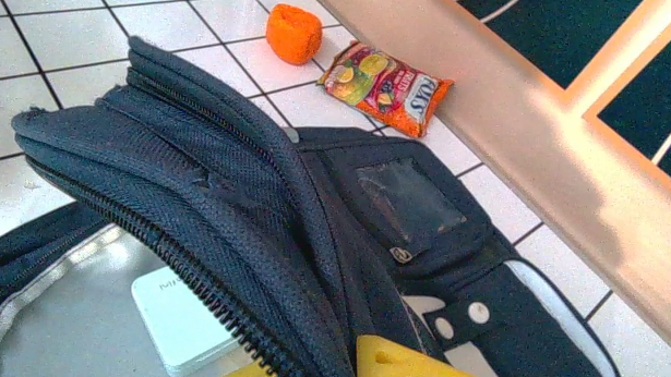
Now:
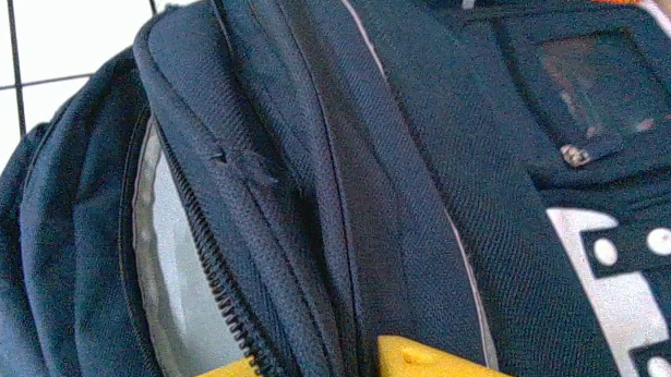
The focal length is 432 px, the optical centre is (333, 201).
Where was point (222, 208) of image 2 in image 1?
moved
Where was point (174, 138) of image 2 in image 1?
moved
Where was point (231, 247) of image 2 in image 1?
moved
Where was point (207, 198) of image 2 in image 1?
moved
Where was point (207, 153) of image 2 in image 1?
moved
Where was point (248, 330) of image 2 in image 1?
on the gripper
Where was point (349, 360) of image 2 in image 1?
on the gripper
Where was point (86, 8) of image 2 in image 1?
out of view
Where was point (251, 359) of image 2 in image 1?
on the gripper
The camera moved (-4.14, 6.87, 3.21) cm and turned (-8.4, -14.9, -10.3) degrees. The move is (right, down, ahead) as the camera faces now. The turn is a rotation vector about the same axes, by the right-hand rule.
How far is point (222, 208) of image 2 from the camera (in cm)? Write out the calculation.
In image 1: it moved, so can't triangulate
Depth by eye: about 8.7 cm
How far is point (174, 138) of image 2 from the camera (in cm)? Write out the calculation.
In image 1: it moved, so can't triangulate
Depth by eye: about 9.7 cm
